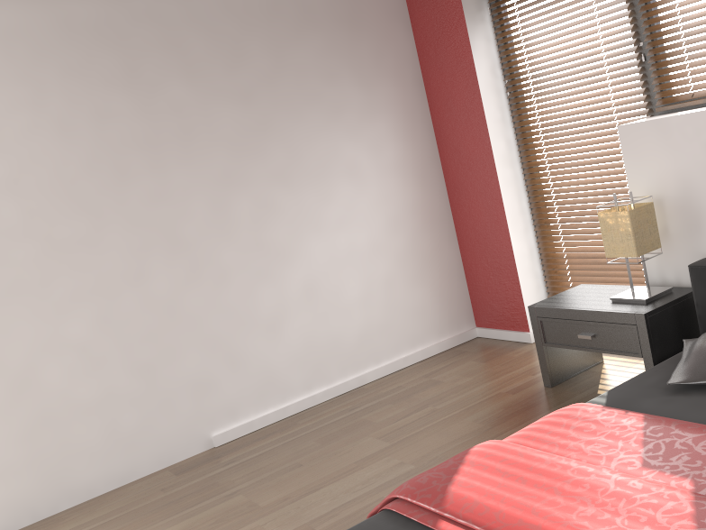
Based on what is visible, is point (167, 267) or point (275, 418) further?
point (275, 418)

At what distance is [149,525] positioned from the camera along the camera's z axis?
137 inches

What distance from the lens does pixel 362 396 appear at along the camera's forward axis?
4572 mm

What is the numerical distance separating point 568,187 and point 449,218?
851 mm

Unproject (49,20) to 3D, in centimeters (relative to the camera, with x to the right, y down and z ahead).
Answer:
(-146, -118, 385)

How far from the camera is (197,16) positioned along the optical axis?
424cm

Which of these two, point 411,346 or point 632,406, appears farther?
point 411,346

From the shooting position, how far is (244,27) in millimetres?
4379

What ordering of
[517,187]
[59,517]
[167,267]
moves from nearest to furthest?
[59,517] < [167,267] < [517,187]

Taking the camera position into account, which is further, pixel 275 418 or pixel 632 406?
pixel 275 418

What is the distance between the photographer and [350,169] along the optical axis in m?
4.74

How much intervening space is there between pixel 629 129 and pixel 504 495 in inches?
84.9

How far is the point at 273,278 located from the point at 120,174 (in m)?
1.00

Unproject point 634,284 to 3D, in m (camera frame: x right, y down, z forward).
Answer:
(1.53, 0.10, 4.30)

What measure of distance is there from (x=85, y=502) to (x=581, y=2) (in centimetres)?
357

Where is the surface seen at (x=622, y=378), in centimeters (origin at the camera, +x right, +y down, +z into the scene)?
(132, 55, 389)

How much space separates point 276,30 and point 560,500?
322cm

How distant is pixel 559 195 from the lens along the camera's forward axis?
4576 millimetres

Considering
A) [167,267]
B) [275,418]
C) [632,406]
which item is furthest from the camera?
[275,418]

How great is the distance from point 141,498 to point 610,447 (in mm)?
2337

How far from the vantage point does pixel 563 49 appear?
4.24m

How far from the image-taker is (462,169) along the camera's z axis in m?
4.94

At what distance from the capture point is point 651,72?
3875 millimetres
